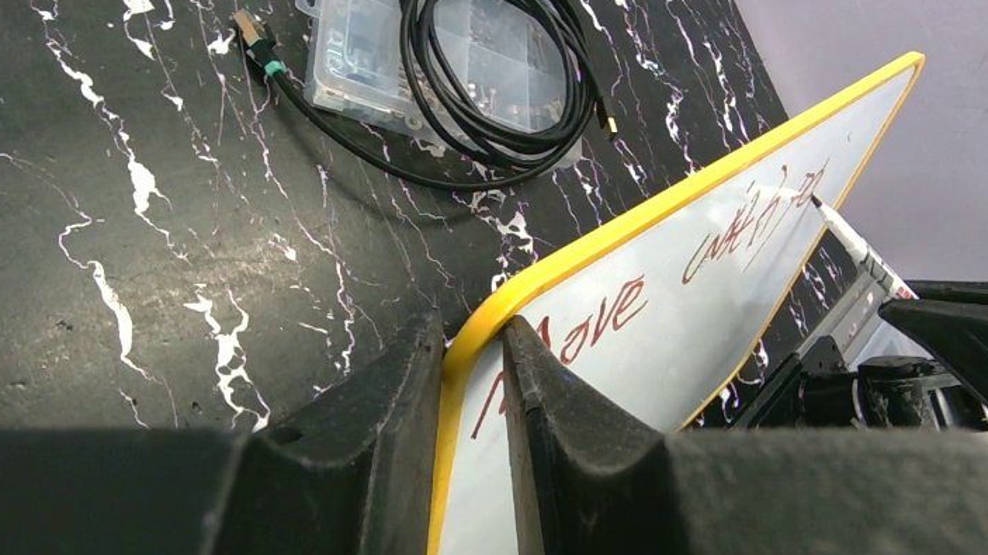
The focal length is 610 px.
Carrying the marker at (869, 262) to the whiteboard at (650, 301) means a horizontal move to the left in the frame.
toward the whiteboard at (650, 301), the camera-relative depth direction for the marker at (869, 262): closer
